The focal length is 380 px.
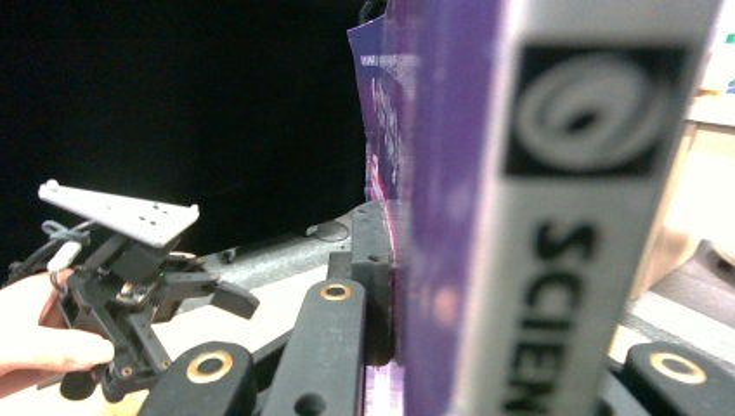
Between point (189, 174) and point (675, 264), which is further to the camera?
point (675, 264)

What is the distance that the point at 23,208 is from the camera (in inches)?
39.76

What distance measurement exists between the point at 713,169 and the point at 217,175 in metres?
1.570

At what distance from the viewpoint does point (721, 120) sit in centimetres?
106.0

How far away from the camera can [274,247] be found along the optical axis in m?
1.716

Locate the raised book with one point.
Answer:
(449, 174)

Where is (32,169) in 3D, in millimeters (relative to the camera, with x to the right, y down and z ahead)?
(-878, -102, 982)

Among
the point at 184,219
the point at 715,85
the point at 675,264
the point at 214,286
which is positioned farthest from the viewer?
the point at 675,264

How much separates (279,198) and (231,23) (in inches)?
24.89

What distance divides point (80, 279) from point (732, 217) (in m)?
1.605

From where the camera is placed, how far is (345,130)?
1.515 m

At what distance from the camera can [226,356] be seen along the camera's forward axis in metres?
0.063

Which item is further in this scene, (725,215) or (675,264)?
(675,264)

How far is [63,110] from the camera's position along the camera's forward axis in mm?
967

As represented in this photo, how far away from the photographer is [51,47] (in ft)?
2.985

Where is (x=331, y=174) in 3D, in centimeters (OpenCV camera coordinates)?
(-14.3, -14.0, 157.3)

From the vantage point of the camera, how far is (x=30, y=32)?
88.4 centimetres

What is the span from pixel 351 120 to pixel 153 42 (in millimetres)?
719
